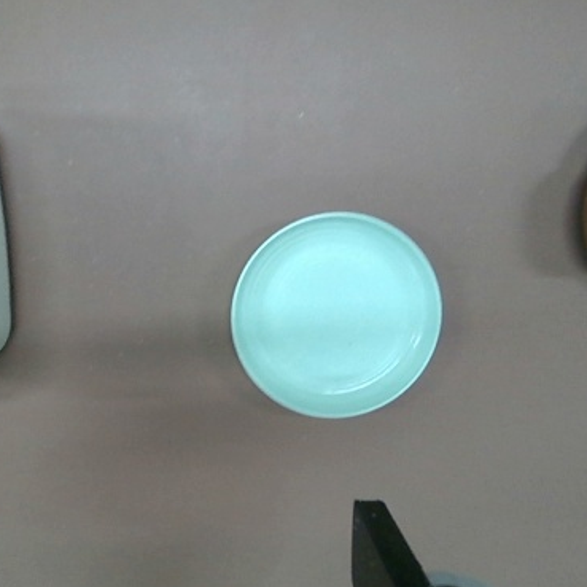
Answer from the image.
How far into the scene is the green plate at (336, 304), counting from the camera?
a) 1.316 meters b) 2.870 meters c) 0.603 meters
c
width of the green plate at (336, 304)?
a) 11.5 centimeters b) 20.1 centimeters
b
